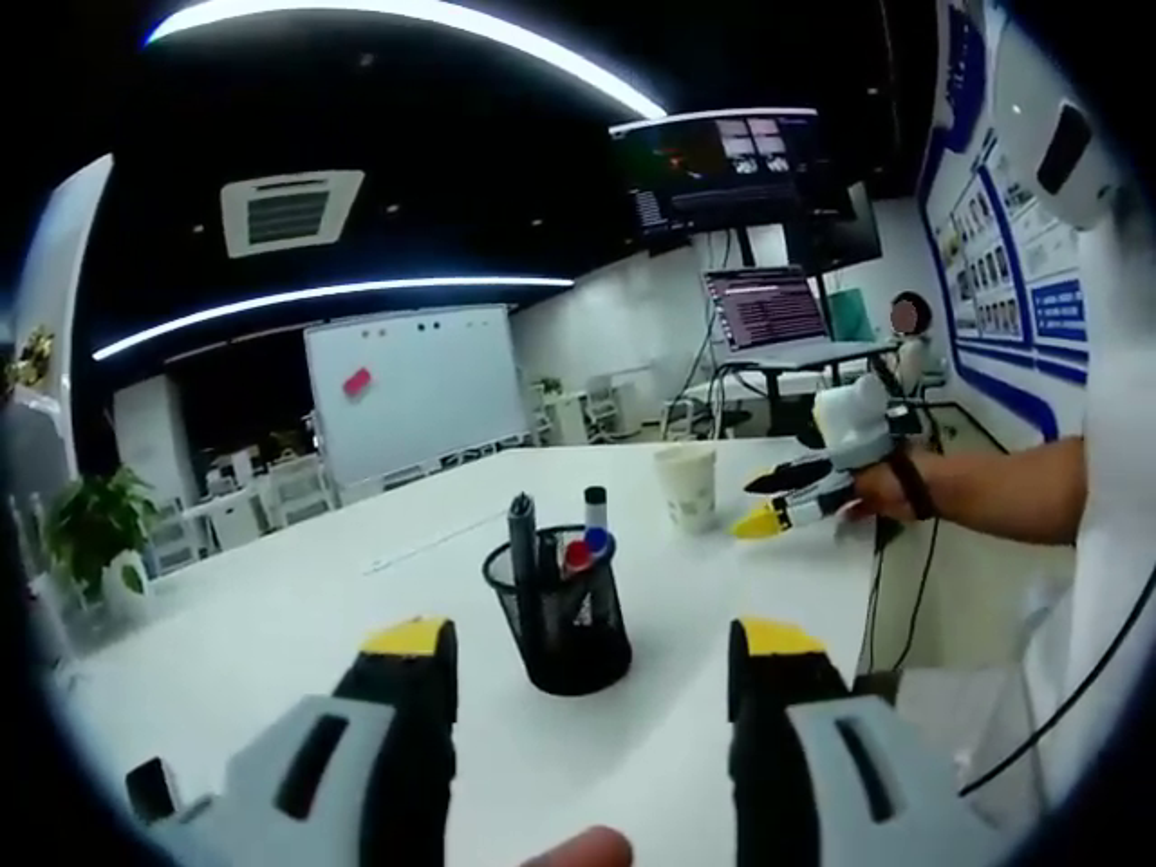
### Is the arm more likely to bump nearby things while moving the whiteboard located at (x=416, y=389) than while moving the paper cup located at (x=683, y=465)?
yes

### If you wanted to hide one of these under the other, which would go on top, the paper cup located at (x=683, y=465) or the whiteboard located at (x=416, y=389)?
the whiteboard

